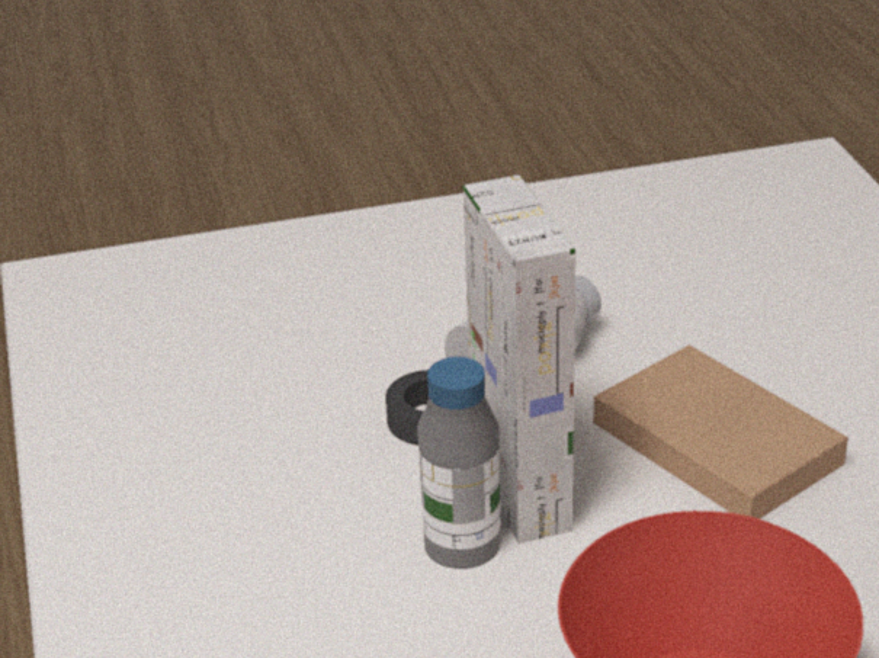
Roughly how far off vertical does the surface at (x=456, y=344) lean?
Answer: 0°
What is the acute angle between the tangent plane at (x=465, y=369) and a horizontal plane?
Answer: 0°
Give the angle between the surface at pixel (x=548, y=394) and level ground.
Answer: 90°
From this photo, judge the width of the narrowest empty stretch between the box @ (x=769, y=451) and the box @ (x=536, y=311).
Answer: 5 centimeters
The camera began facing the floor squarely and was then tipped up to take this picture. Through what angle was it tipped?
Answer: 56°
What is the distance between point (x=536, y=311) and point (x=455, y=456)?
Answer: 9 centimeters
